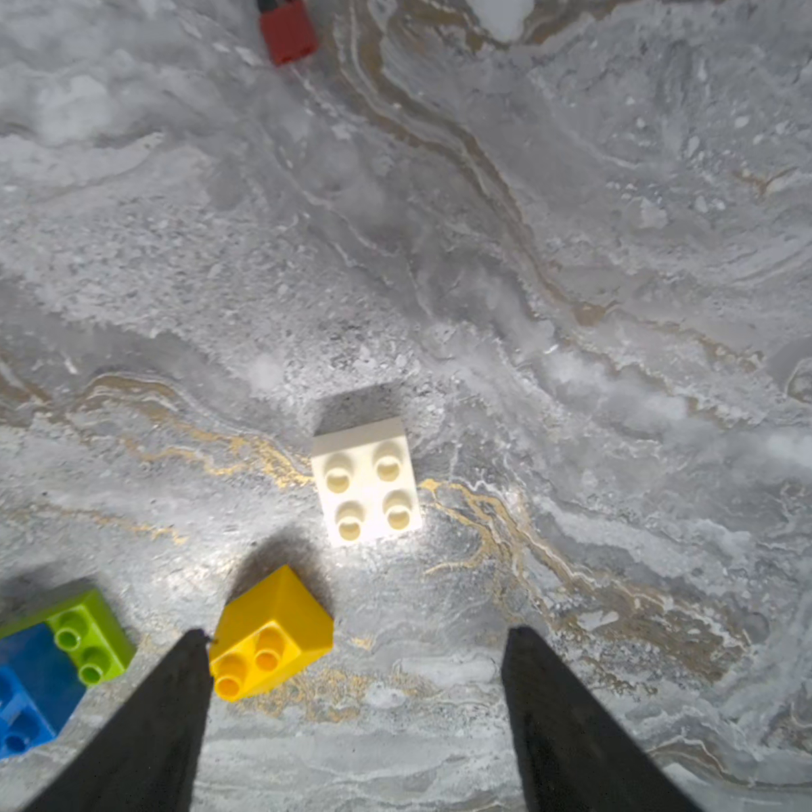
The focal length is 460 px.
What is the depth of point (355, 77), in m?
0.138
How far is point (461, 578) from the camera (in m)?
0.179
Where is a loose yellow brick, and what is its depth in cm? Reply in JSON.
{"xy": [271, 637], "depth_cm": 15.0}
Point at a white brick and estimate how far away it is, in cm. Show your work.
Location: (366, 481)
Opposite edges: (318, 494), (413, 472)
Size in the image = √((413 - 318)² + (494 - 472)²) = 98 px
Actual size ≈ 3.2 cm
Distance from the camera = focal length · actual size / size in the image = 460 · 3.2 / 98 = 15.0 cm
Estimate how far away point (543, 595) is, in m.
0.182
